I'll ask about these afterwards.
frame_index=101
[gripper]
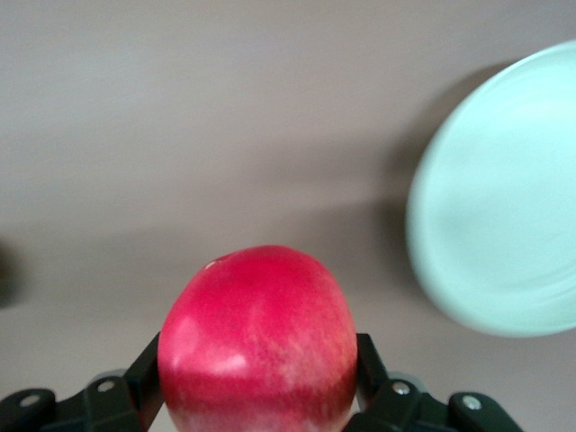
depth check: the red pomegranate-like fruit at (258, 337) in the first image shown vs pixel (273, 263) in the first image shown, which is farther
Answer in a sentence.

Between the red pomegranate-like fruit at (258, 337) in the first image shown and pixel (273, 263) in the first image shown, the object deeper in the scene is pixel (273, 263) in the first image shown.

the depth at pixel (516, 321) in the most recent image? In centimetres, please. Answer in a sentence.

The camera sees pixel (516, 321) in the most recent image at a depth of 30.3 centimetres.

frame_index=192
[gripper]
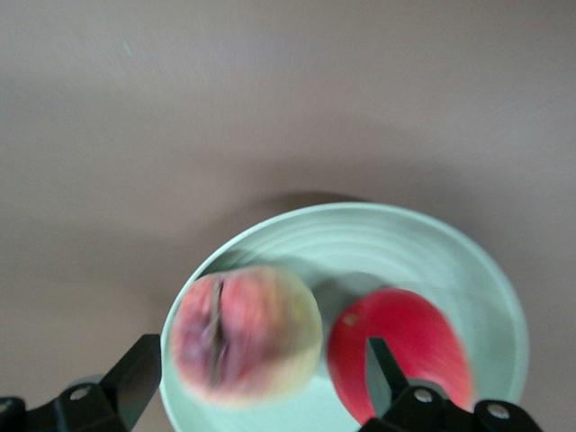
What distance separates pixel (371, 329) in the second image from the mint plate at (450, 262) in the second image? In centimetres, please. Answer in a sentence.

Between pixel (371, 329) in the second image and the mint plate at (450, 262) in the second image, the distance is 7.3 centimetres.

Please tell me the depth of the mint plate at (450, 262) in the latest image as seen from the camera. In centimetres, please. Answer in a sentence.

Looking through the camera, the mint plate at (450, 262) in the latest image is about 21.6 centimetres away.

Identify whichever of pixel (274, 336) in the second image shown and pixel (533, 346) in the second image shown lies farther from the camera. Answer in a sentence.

Of pixel (274, 336) in the second image shown and pixel (533, 346) in the second image shown, the more remote from the camera is pixel (533, 346) in the second image shown.

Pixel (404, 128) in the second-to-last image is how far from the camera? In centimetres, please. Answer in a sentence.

Pixel (404, 128) in the second-to-last image appears at a camera distance of 27.1 centimetres.

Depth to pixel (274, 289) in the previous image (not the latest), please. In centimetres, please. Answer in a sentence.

Seen from the camera, pixel (274, 289) in the previous image (not the latest) lies at a depth of 12.5 centimetres.

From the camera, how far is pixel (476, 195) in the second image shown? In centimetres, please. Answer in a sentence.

Pixel (476, 195) in the second image shown is at a depth of 21.8 centimetres.

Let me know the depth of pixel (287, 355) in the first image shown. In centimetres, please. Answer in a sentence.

The camera is separated from pixel (287, 355) in the first image shown by 11.3 centimetres.

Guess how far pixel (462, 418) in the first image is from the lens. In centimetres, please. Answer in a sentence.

Pixel (462, 418) in the first image appears at a camera distance of 9.4 centimetres.

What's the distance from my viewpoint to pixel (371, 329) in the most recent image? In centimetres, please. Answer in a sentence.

Pixel (371, 329) in the most recent image has a depth from the camera of 18.3 centimetres.

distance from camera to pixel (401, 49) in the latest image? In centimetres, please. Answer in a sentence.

Pixel (401, 49) in the latest image appears at a camera distance of 19.7 centimetres.

